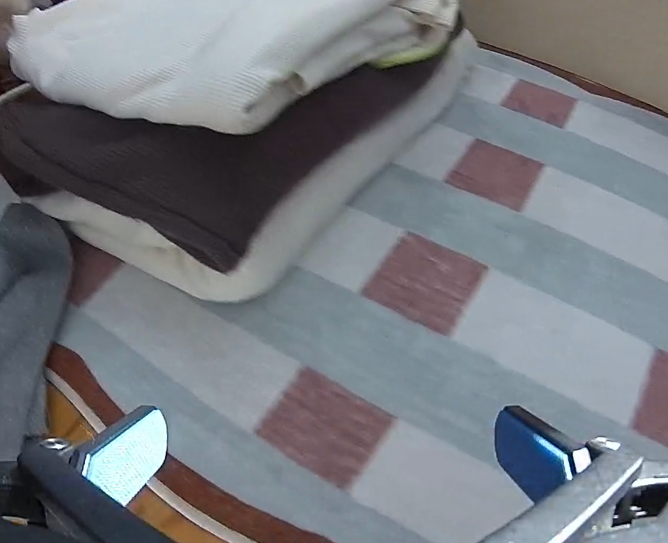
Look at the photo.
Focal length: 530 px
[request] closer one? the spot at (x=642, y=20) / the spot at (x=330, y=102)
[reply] the spot at (x=330, y=102)
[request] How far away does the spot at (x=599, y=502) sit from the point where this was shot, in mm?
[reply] approx. 74 millimetres
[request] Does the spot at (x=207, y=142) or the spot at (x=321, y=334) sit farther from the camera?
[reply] the spot at (x=321, y=334)
